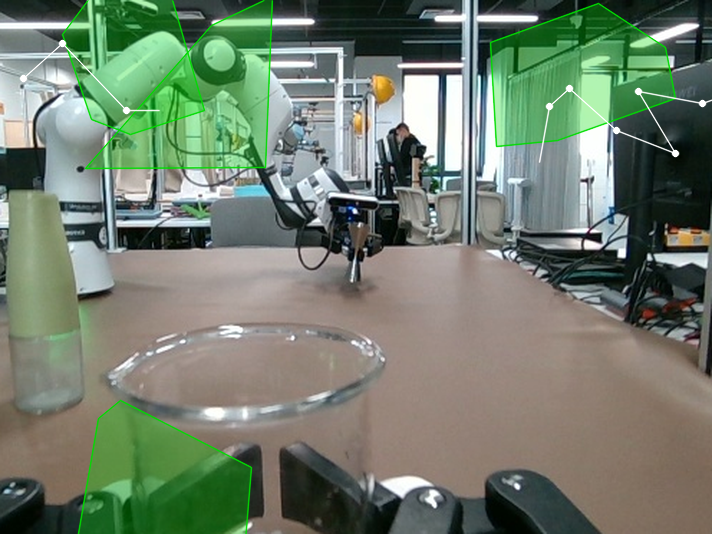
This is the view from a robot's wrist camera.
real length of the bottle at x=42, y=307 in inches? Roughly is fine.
9 inches
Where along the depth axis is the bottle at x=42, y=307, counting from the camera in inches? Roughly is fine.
23 inches
